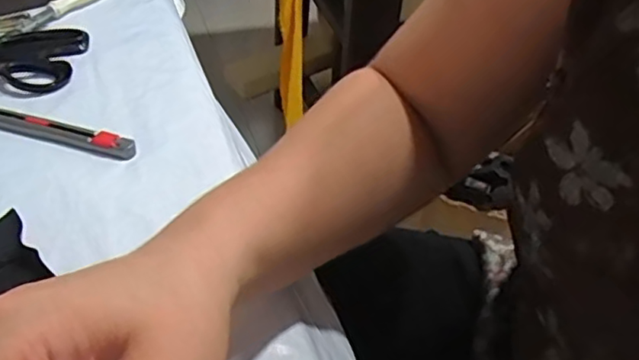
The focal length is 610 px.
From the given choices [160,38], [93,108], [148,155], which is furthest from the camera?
[160,38]

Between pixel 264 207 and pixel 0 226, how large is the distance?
14.2cm

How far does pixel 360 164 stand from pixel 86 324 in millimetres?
190

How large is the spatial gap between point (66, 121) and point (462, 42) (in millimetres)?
273

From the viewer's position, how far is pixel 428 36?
0.34m

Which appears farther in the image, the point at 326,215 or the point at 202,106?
the point at 202,106

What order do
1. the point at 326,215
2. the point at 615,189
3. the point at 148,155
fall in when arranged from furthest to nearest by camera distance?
the point at 148,155 → the point at 326,215 → the point at 615,189

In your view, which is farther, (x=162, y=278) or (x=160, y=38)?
(x=160, y=38)

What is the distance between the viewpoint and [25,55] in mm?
501

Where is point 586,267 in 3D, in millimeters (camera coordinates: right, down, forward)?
(107, 37, 271)

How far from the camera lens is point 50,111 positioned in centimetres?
44.4

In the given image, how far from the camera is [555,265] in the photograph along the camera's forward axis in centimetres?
28.8

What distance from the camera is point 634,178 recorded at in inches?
9.77

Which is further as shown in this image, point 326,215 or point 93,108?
point 93,108

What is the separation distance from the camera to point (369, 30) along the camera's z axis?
1.11 m

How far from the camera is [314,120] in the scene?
0.35 meters

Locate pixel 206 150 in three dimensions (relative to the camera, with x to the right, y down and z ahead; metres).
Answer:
(-0.081, -0.020, 0.425)

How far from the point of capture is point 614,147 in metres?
0.25

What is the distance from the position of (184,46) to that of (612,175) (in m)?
0.39

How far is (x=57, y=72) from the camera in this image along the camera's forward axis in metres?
0.48

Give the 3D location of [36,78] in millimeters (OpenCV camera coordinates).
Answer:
(-232, -83, 476)

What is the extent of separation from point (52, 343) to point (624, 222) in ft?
0.69

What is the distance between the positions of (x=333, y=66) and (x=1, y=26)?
1.11m
